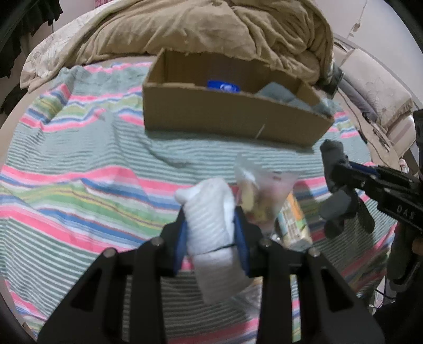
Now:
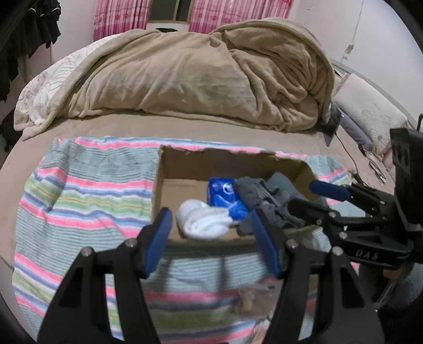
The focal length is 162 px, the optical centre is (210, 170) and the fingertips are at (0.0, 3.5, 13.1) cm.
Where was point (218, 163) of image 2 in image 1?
[215, 68]
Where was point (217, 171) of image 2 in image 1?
[214, 75]
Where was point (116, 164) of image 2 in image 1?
[119, 80]
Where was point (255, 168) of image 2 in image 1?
[251, 75]
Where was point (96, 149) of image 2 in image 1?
[102, 72]
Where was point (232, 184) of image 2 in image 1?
[228, 85]
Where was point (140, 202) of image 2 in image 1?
[137, 99]
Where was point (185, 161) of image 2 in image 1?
[184, 62]
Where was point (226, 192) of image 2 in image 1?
[223, 90]
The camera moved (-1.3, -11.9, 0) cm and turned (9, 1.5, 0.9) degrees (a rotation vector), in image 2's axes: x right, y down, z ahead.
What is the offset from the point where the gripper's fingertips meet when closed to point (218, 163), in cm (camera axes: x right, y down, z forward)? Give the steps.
Same point in image 1: (215, 68)
Lens distortion: too large to triangulate
Depth ≈ 24.4 cm
Right of the camera = (x - centre x) * depth / focal length = (218 - 210) * 24.4 / 162 = 1.2 cm
Down from the camera = (y - centre y) * depth / focal length = (163 - 170) * 24.4 / 162 = -1.1 cm
From the fingertips = (right, down, depth) - fingertips = (1.2, -1.1, 24.4) - (0.0, 3.5, 13.1) = (1.2, -4.6, 11.3) cm
Would closing now pinch that exact spot? no
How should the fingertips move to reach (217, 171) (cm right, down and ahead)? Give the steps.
Same point in image 1: (214, 75)
Lens distortion: too large to triangulate
Depth ≈ 25.5 cm
Right of the camera = (x - centre x) * depth / focal length = (217 - 210) * 25.5 / 162 = 1.1 cm
Down from the camera = (y - centre y) * depth / focal length = (171 - 170) * 25.5 / 162 = 0.2 cm
From the fingertips = (right, down, depth) - fingertips = (1.1, 0.2, 25.5) - (0.0, 3.5, 13.1) = (1.1, -3.3, 12.4) cm
Would closing now pinch that exact spot? no
